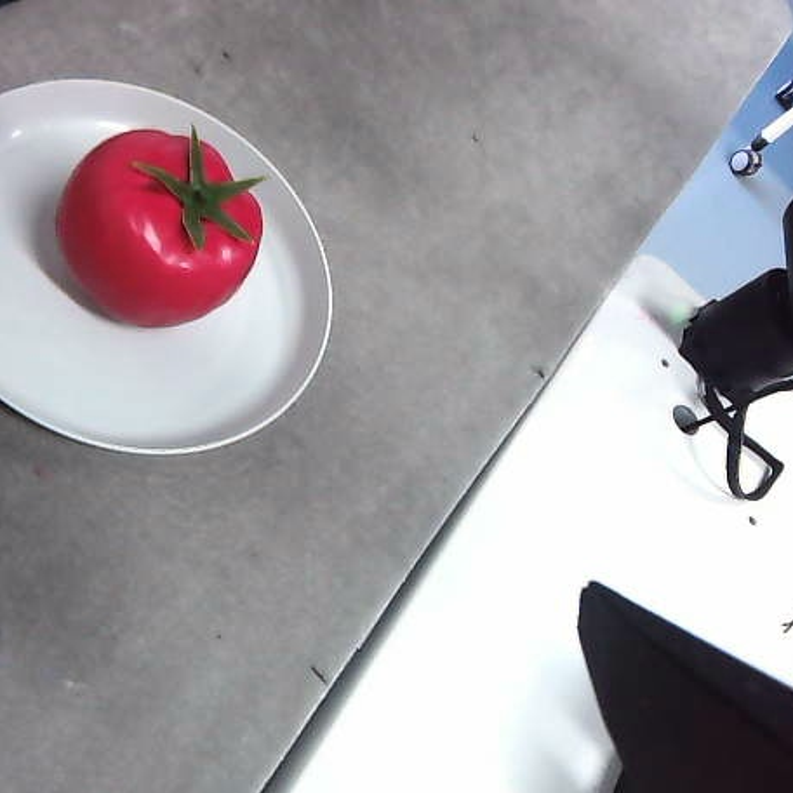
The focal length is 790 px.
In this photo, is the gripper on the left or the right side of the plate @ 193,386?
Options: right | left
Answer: right
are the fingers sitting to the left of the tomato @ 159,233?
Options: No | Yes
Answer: No
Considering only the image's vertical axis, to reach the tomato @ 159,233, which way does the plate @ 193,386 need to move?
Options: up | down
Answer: up
